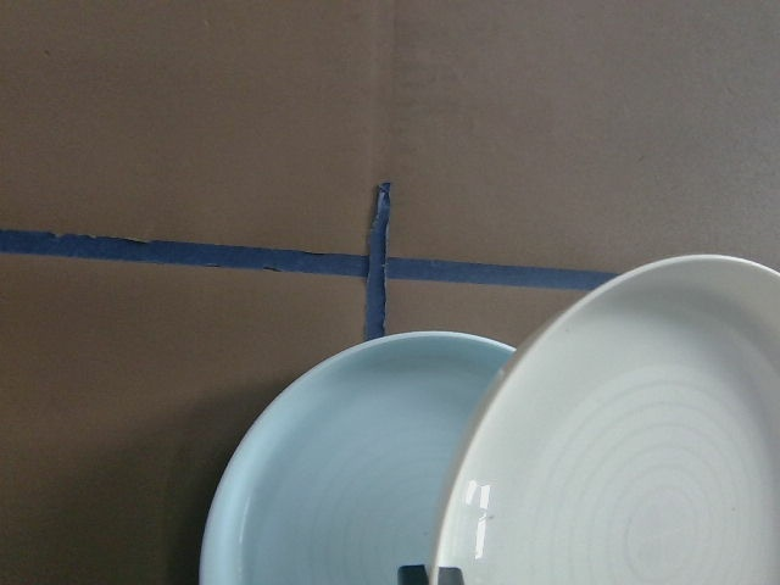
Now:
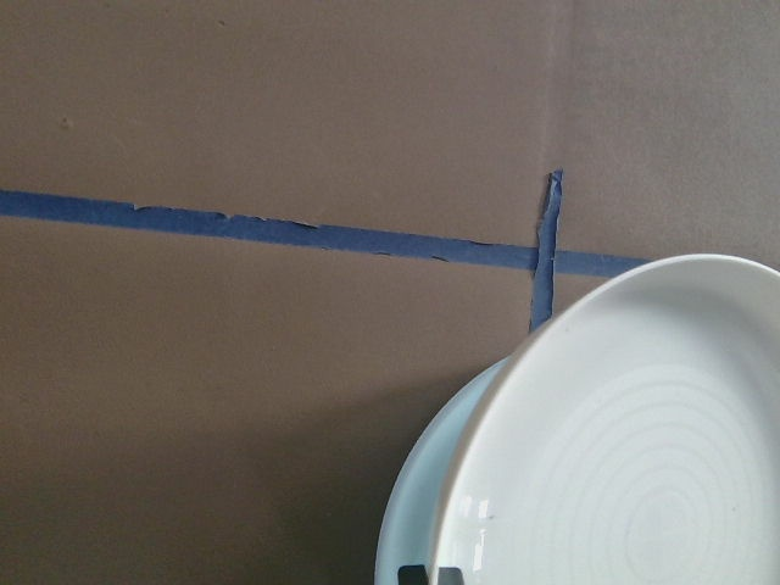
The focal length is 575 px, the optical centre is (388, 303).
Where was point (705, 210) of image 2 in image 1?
[532, 214]
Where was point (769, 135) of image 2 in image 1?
[593, 142]
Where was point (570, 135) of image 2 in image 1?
[397, 149]
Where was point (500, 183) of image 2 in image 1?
[329, 196]
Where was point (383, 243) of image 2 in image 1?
[214, 256]
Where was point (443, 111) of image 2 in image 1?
[270, 130]
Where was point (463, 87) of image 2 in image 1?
[290, 107]
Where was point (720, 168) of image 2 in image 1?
[546, 174]
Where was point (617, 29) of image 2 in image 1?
[440, 48]
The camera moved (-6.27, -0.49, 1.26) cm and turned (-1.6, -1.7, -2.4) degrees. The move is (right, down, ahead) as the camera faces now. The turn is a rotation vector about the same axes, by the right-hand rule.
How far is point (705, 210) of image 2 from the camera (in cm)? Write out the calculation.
Match in image 1: (532, 214)
Lens distortion: small
Corrected for the turn = (532, 214) rotated by (1.6, 1.7, 2.4) degrees = (555, 203)
Parallax in x = 555 - 705 = -150 px
Pixels from centre = 555 - 388 = 167 px
Depth = (focal length × move right - pixels from centre × move ahead) / parallax = (575 × (-6.27) - 167 × 1.26) / (-150) = (-3605.25 - 210.42) / (-150) = -3815.67 / (-150) = 25.4 cm
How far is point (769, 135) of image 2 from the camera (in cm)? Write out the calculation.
Match in image 1: (593, 142)
Lens distortion: small
Corrected for the turn = (593, 142) rotated by (1.6, 1.7, 2.4) degrees = (621, 132)
Parallax in x = 621 - 769 = -148 px
Pixels from centre = 621 - 388 = 233 px
Depth = (focal length × move right - pixels from centre × move ahead) / parallax = (575 × (-6.27) - 233 × 1.26) / (-148) = (-3605.25 - 293.58) / (-148) = -3898.83 / (-148) = 26.3 cm
